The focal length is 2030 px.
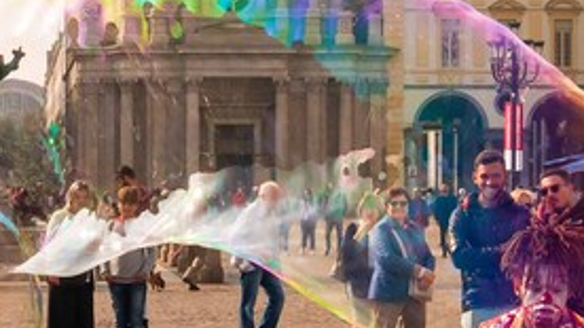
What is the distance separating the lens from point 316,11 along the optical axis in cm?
998

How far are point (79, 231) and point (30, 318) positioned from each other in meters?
2.01

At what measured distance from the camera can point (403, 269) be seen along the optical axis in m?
9.43

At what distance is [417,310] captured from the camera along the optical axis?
9128 mm

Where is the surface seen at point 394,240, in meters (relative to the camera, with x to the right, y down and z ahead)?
(0.51, 0.38, 10.05)

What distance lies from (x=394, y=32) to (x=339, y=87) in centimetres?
44

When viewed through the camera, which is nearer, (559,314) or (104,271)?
(559,314)

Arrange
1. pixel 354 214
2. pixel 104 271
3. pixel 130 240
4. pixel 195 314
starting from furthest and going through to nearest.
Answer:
pixel 195 314 > pixel 104 271 > pixel 130 240 > pixel 354 214

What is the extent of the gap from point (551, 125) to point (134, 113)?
260 centimetres

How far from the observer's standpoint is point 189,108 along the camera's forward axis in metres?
10.8

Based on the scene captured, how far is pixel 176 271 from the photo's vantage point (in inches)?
1424

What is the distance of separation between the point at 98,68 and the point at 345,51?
4.28 ft

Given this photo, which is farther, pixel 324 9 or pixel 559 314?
pixel 324 9

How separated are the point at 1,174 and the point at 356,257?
3.10 meters

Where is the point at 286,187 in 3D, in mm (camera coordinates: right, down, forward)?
(-27, 117, 10219)

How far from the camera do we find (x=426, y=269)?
983 cm

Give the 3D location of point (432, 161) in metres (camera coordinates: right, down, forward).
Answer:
(0.63, -0.01, 9.14)

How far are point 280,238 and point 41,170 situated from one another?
2320 mm

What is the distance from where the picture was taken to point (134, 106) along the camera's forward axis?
9956mm

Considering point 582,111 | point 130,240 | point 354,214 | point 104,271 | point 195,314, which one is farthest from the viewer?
point 195,314

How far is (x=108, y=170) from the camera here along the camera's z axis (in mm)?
12235

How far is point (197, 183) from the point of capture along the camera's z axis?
11.1 m

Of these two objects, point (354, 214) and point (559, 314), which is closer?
point (559, 314)
